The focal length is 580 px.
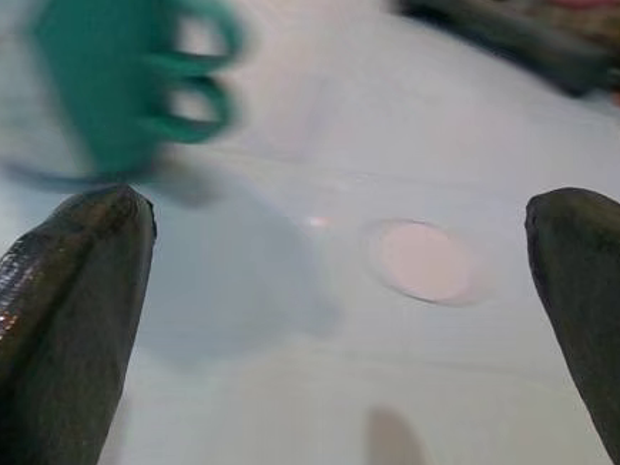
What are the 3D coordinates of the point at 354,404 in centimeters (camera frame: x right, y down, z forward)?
(1.3, 5.1, 17.8)

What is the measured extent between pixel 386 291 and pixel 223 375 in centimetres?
7.4

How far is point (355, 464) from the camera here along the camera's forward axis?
0.16 m

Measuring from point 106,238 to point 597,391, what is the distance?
7.0cm

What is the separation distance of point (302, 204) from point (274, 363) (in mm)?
88

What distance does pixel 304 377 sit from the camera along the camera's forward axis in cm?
18.1

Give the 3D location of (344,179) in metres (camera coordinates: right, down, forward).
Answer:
(0.016, -0.026, 0.278)

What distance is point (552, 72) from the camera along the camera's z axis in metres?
0.46

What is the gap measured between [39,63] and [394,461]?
0.548 feet

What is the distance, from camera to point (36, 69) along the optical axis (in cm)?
19.2

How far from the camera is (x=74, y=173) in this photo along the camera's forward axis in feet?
0.74

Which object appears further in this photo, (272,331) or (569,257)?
(272,331)

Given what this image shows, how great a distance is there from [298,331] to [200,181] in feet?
0.29

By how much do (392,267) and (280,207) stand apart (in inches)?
2.14

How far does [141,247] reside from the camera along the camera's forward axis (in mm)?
95

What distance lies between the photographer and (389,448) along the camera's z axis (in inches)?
6.70

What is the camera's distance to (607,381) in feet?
0.25

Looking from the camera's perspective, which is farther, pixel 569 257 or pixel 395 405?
pixel 395 405

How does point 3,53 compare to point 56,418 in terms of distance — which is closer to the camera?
point 56,418

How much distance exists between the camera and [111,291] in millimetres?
81

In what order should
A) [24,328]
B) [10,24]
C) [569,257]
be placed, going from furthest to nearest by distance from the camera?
[10,24] > [569,257] > [24,328]

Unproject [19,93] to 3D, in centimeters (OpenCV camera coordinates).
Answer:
(-10.1, -4.8, 20.0)

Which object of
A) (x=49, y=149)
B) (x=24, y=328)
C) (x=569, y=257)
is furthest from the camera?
(x=49, y=149)
